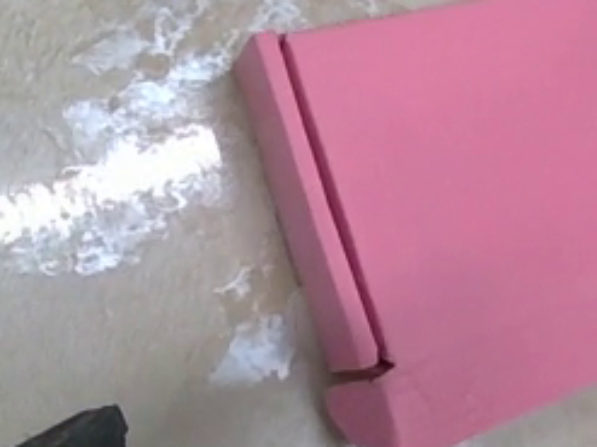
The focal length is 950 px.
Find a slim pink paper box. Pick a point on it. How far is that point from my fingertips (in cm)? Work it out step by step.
Where the fingertips would meet: at (386, 434), depth: about 14.8 cm
Slim pink paper box: at (506, 240), depth: about 23.6 cm
Ahead = object depth - fingertip depth = 23.6 - 14.8 = 8.8 cm
Right of the fingertips: about 2.5 cm
Down from the fingertips: about -3.4 cm
Straight-line distance = sqrt(ahead^2 + right^2 + down^2) = sqrt(8.8^2 + 2.5^2 + (-3.4)^2) = 9.8 cm
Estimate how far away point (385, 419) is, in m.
0.218
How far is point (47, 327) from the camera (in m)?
0.209
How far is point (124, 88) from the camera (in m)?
0.222
